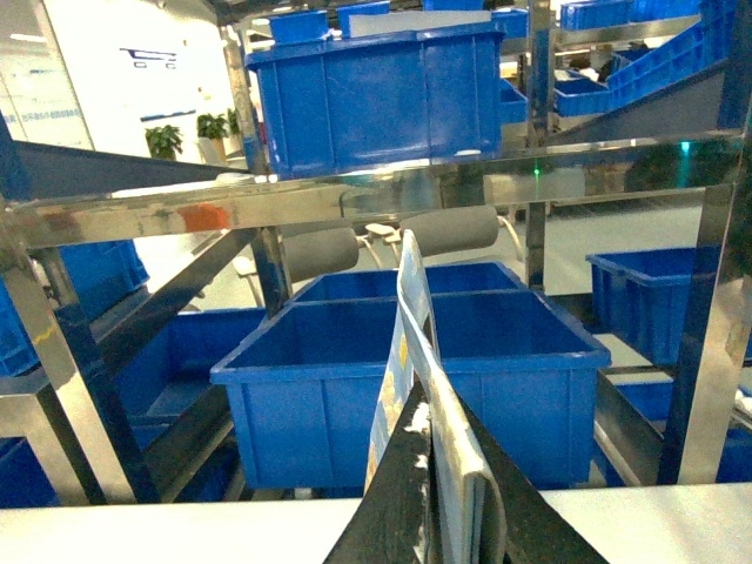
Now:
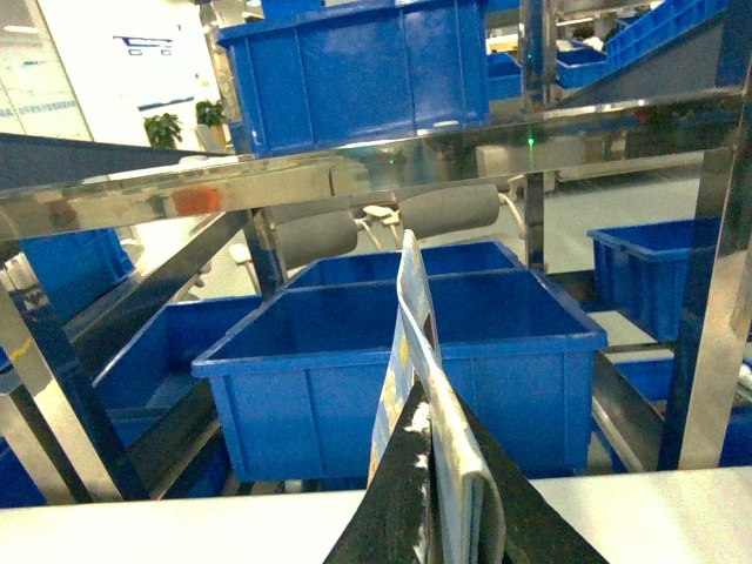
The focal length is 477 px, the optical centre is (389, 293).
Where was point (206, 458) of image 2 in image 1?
[210, 466]
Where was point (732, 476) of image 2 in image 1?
[727, 491]
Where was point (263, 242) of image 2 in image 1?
[269, 255]
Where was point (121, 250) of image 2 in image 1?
[137, 260]
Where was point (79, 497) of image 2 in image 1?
[93, 499]
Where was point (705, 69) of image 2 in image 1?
[706, 112]
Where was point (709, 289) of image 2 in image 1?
[708, 313]
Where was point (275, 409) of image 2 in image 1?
[289, 417]
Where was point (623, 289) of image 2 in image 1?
[620, 313]
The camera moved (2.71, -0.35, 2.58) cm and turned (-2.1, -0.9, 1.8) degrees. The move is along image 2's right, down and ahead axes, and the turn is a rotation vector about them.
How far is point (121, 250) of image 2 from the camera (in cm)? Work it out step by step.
In image 1: (137, 260)
Lens distortion: small
Corrected for the turn = (137, 260) rotated by (2.1, 0.9, -1.8) degrees = (145, 251)
Parallax in x = 145 - 121 = 24 px
Pixels from centre = 145 - 389 = -244 px
Depth = (focal length * move right - pixels from centre * move ahead) / parallax = (477 * 2.71 - (-244) * 2.58) / 24 = (1292.67 - (-629.52)) / 24 = 1922.19 / 24 = 80.1 cm
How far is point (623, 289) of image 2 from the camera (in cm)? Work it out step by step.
In image 1: (620, 313)
Lens distortion: small
Corrected for the turn = (620, 313) rotated by (2.1, 0.9, -1.8) degrees = (629, 288)
Parallax in x = 629 - 623 = 6 px, too small to triangulate
Estimated depth ≈ 97.3 cm
